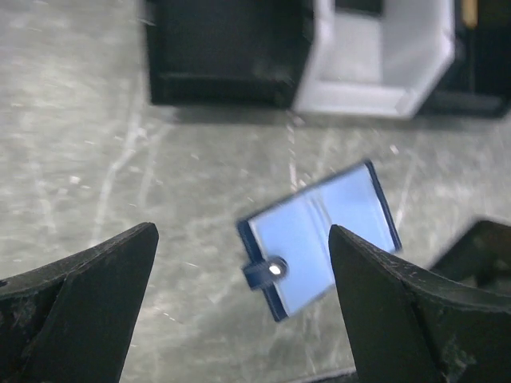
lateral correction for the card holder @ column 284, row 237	Right: 2.5 centimetres
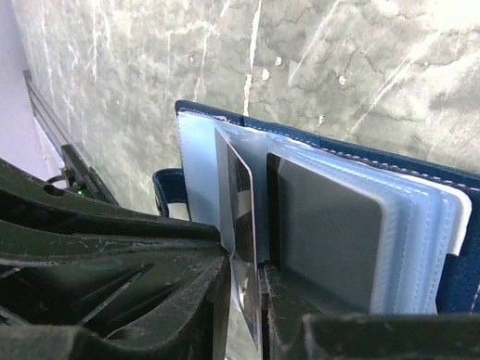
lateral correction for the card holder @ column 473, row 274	Right: 5.7 centimetres
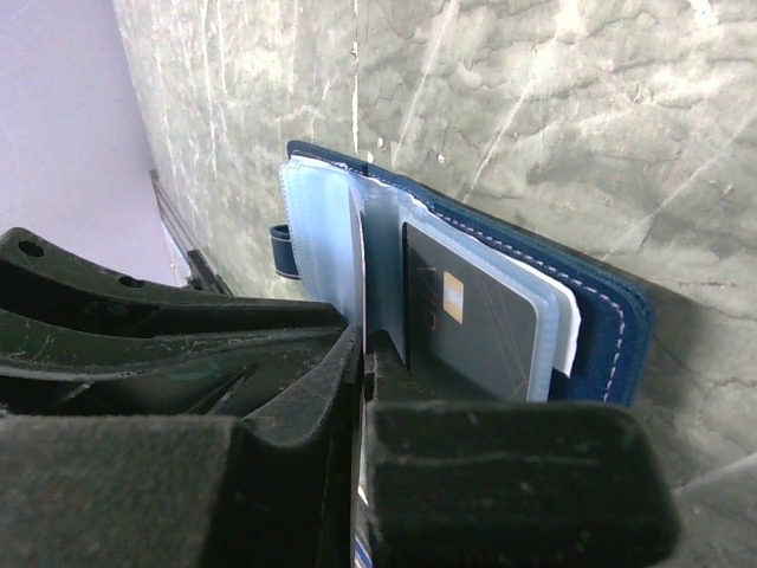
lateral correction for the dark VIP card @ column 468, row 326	Right: 2.3 centimetres
